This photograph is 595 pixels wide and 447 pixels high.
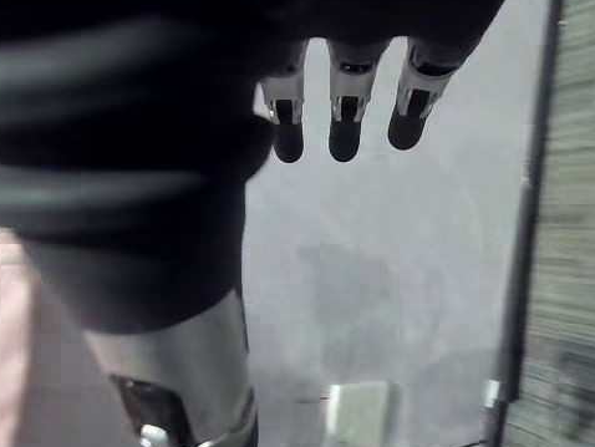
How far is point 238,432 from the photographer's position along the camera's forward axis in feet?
0.264

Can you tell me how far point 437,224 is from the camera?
0.440 m

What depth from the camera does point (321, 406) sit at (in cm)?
33.7

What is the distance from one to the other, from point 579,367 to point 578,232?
0.726 feet

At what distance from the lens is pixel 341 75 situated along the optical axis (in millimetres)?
150

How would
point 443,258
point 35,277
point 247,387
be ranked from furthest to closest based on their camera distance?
point 443,258 → point 35,277 → point 247,387

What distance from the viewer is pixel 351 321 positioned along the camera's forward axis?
0.360m

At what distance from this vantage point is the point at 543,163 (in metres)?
0.610

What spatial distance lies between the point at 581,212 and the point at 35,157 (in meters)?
0.767

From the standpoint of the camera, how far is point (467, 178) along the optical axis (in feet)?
1.564

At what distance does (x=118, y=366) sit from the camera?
6.5cm

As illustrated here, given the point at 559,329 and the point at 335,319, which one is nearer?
the point at 335,319

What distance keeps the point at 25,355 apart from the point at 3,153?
0.741 feet

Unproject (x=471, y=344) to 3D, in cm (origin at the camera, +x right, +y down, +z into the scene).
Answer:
(22.5, 15.6, 47.2)

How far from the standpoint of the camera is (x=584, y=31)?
662mm

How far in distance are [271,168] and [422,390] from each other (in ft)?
0.997

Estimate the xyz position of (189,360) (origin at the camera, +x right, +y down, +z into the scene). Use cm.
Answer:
(-1.9, 2.4, 6.6)

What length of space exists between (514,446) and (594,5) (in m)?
0.757

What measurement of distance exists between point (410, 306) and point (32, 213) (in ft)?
1.327

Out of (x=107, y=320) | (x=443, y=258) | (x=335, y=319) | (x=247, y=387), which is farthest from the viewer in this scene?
(x=443, y=258)

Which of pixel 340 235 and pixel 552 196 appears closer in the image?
pixel 340 235

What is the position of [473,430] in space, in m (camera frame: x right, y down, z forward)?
(0.228, 0.268, 0.468)

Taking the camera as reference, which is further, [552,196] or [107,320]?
[552,196]
